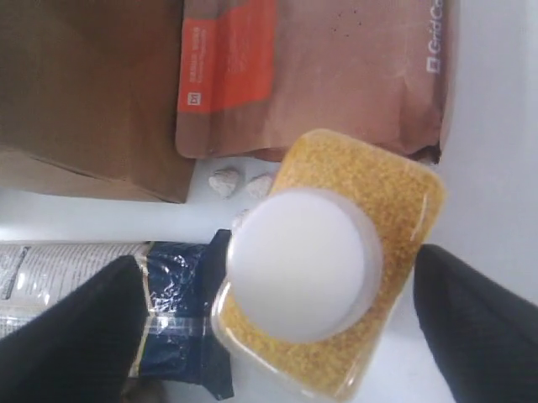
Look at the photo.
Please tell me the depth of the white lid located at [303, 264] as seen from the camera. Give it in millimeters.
103 mm
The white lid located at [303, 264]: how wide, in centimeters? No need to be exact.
4 cm
